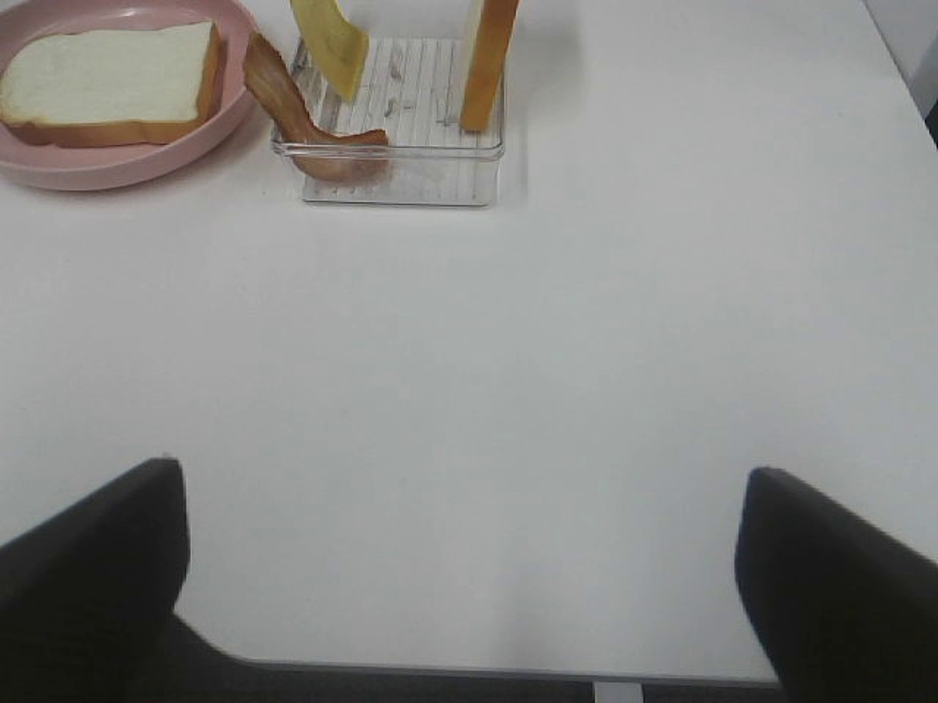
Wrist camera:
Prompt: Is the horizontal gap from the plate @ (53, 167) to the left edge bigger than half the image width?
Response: no

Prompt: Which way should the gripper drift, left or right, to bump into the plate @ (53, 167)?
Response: left

